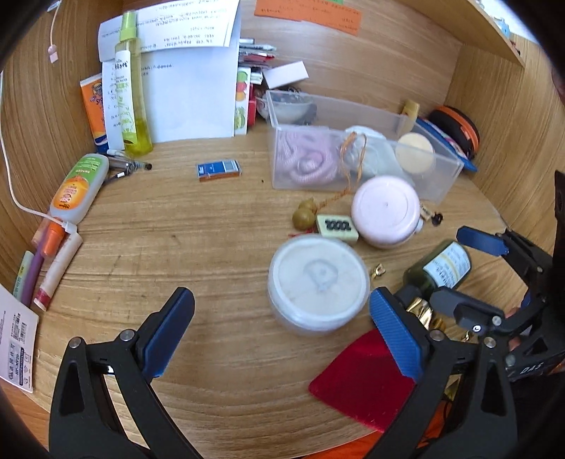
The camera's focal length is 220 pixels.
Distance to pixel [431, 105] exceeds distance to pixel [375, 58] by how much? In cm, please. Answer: 8.7cm
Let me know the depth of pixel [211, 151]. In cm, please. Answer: 27.2cm
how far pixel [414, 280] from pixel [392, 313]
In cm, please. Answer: 6.9cm
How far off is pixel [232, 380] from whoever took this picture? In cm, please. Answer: 10.2cm
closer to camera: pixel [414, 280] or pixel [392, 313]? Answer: pixel [392, 313]
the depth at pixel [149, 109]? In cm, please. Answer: 24.0cm
